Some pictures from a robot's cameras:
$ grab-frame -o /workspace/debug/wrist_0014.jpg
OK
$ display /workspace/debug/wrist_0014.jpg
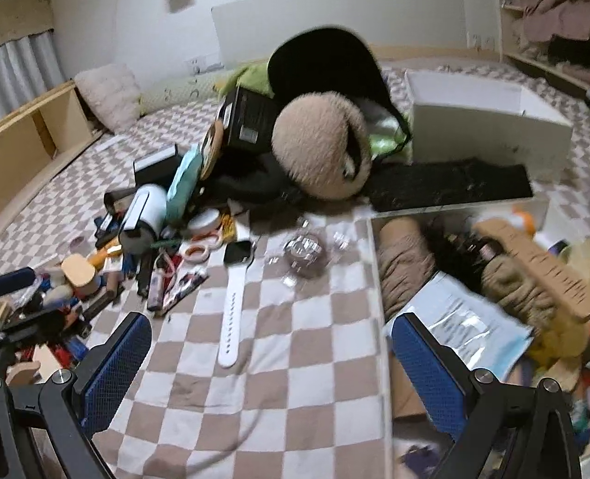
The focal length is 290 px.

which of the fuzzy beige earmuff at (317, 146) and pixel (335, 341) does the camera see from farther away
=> That's the fuzzy beige earmuff at (317, 146).
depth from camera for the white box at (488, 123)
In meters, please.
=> I'd estimate 0.34 m.
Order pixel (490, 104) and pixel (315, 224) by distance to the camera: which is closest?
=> Pixel (315, 224), by the look of it.
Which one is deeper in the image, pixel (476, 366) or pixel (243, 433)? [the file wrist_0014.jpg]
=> pixel (243, 433)
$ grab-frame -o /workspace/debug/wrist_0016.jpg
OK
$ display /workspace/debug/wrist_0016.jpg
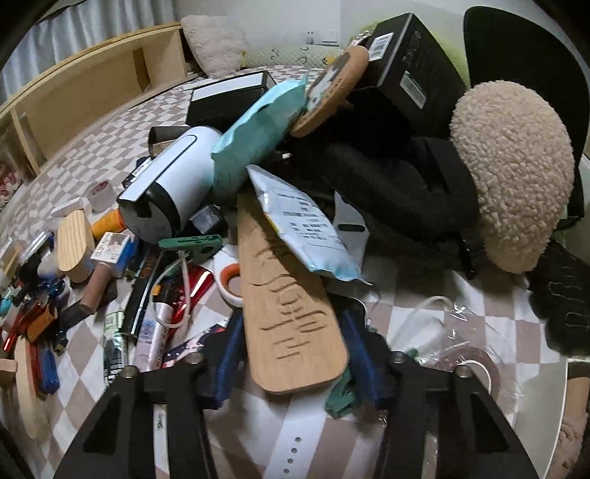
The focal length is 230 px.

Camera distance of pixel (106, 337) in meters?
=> 0.12 m or so.
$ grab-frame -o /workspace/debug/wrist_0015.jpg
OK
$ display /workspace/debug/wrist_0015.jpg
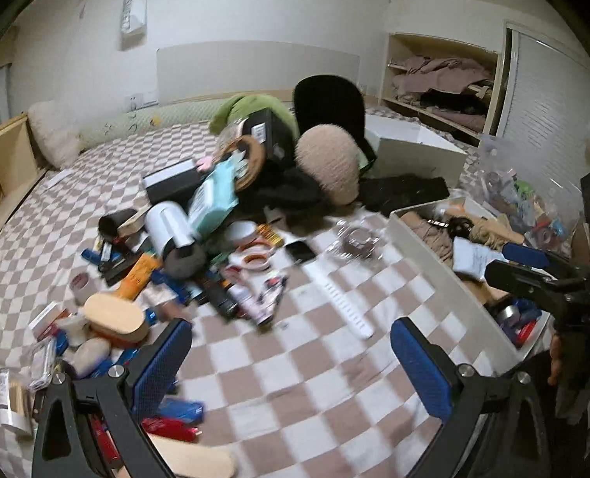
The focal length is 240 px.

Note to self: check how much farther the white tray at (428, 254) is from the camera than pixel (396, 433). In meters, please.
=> 0.15 m.
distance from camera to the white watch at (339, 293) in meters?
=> The depth is 0.29 m.
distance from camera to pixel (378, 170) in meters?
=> Pixel (378, 170) sits about 0.53 m away.
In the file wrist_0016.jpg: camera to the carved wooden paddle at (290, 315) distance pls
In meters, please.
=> About 0.10 m from the camera.
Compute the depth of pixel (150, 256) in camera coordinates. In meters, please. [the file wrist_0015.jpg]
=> Its depth is about 0.32 m.
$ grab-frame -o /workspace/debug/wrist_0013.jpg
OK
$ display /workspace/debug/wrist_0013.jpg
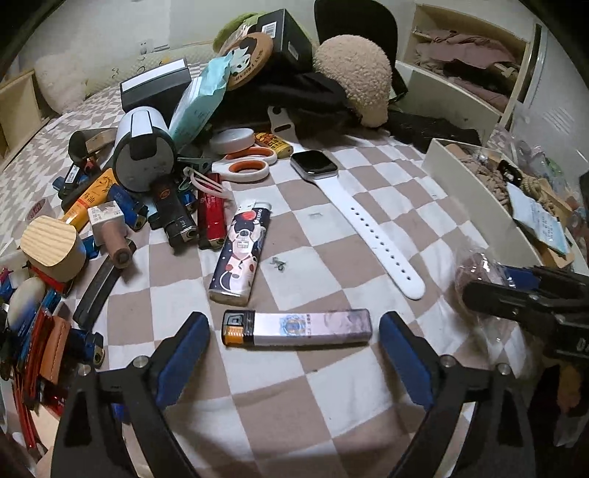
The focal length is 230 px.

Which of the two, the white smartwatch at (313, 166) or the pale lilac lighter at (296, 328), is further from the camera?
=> The white smartwatch is further.
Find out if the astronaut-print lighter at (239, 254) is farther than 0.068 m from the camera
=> yes
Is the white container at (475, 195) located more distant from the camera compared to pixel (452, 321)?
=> yes
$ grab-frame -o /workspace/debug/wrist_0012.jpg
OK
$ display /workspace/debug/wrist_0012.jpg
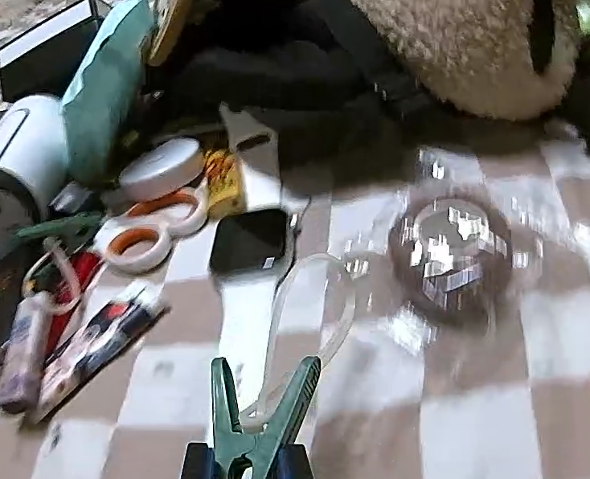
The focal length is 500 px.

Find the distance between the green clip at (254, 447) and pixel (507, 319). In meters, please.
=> About 0.11 m apart.
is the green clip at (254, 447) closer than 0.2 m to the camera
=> yes
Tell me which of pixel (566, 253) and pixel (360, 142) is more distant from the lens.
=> Probably pixel (360, 142).
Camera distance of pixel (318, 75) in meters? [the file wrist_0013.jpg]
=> That's 0.22 m.
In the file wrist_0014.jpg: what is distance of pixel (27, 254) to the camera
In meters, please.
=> Roughly 0.43 m from the viewpoint.
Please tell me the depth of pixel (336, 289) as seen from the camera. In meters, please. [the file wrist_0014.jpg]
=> It's roughly 0.29 m from the lens.
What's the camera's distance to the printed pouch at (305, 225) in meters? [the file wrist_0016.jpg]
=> It's roughly 0.13 m from the lens.
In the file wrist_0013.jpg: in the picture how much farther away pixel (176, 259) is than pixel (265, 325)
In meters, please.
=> 0.03 m farther.
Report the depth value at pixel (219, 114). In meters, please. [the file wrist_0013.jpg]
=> Somewhere near 0.24 m.
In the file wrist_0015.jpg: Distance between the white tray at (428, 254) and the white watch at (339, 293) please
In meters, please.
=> 0.15 m or so.
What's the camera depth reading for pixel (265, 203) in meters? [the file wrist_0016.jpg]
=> Roughly 0.13 m.
